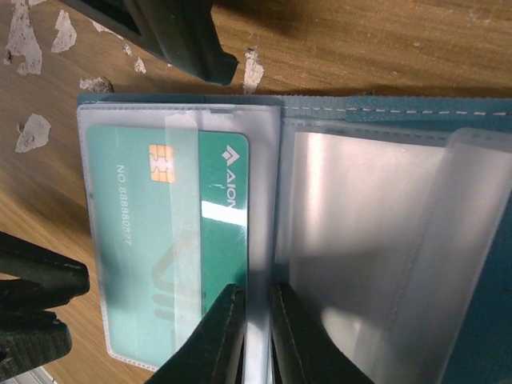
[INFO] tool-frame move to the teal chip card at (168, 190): 3 cm to the left, 3 cm up, 1 cm forward
